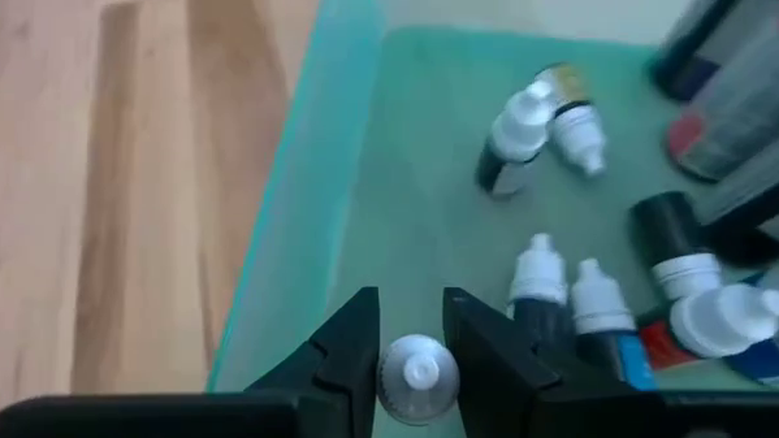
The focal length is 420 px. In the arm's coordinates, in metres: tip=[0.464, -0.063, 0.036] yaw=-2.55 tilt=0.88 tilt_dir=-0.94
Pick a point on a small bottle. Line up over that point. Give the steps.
Small bottle: at (516, 139)
Spot straight below the gripper: (409, 341)
Error right in the picture ≈ 0.037 m
Error up in the picture ≈ 0.059 m
Picture right, in the arm's axes = (cos(yaw), sin(yaw)) = (cos(-2.55), sin(-2.55)) = (-0.830, -0.558)
Picture up, in the arm's axes = (-sin(yaw), cos(yaw)) = (0.558, -0.830)
Move = error right × picture right + error up × picture up = 0.037 × (-0.830, -0.558) + 0.059 × (0.558, -0.830) = (0.002, -0.070) m
New position = tip + move = (0.464, -0.063) + (0.002, -0.070) = (0.466, -0.133) m
Length of the move = √(0.002² + (-0.070)²) = 0.070 m
Lined up to begin with (within 0.02 m)? 0.070 ≥ 0.02, so no
